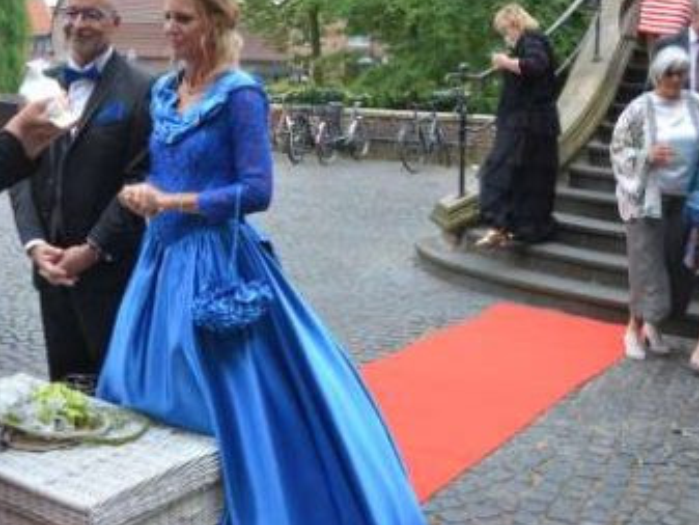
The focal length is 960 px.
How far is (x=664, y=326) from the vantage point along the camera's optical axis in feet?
20.2

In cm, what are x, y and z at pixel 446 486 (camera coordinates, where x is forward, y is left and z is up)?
(388, -38, -89)

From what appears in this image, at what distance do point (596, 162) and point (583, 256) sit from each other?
65.0 inches

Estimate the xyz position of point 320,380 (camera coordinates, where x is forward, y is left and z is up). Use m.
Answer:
(2.81, 0.09, -0.34)

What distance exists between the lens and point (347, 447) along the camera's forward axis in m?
2.78

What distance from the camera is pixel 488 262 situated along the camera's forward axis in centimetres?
751

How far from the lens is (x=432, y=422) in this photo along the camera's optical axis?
15.1ft

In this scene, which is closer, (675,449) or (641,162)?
(675,449)

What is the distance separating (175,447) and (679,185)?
12.5ft

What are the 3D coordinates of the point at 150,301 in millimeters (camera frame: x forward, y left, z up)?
(2847, 594, -117)

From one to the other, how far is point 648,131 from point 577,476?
2286 mm

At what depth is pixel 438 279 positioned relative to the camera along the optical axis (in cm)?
766

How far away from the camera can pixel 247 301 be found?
2.69 metres

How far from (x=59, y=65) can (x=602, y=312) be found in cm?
448

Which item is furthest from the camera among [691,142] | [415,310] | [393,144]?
[393,144]

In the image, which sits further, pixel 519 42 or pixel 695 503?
pixel 519 42

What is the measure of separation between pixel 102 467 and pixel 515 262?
5.27 m

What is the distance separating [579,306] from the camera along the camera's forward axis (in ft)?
22.0

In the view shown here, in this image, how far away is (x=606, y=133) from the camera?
8666mm

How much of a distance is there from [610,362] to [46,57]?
386 cm

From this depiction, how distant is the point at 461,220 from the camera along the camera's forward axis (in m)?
7.96

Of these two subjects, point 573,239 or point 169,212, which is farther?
point 573,239

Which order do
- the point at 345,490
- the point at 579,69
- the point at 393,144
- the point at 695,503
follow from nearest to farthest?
the point at 345,490 < the point at 695,503 < the point at 579,69 < the point at 393,144
